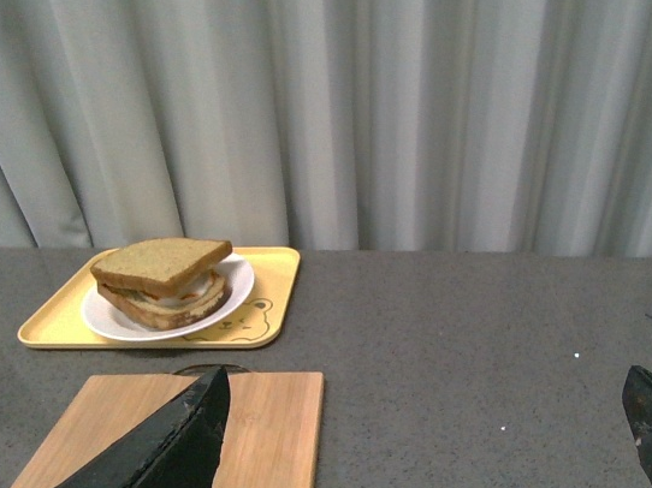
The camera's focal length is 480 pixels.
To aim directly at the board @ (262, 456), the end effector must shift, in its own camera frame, down.
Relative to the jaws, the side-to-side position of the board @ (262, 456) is 10 cm left.
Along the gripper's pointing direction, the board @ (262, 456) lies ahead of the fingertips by 19 cm.
